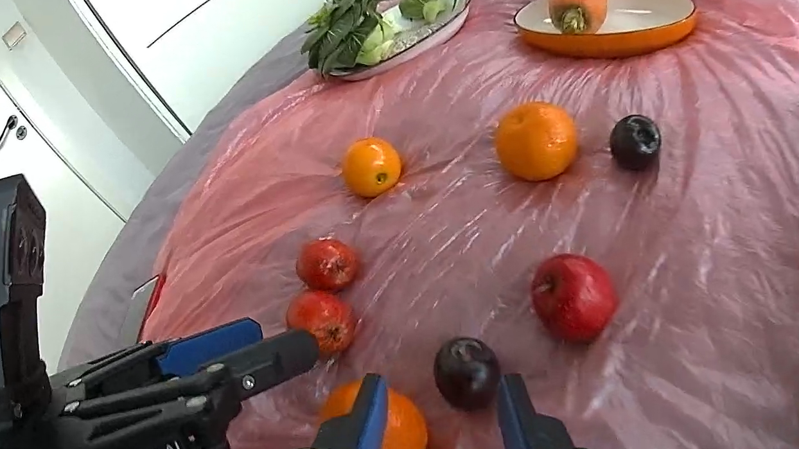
Does the small red apple-like fruit located at x=573, y=290 measure less than 1.8 centimeters from side to side?
Answer:
No
What depth does the camera see the orange located at x=537, y=136 at, in centimeters? Number only.
Answer:
18.6
What's the z-distance of the apple located at x=326, y=264 from the camera, in centimeters? Number only.
Answer:
20.4
In three-dimensional space, how far apart are the apple located at x=326, y=264 and the small red apple-like fruit located at x=573, y=290, in centimeters? Number only.
Answer:
12.8
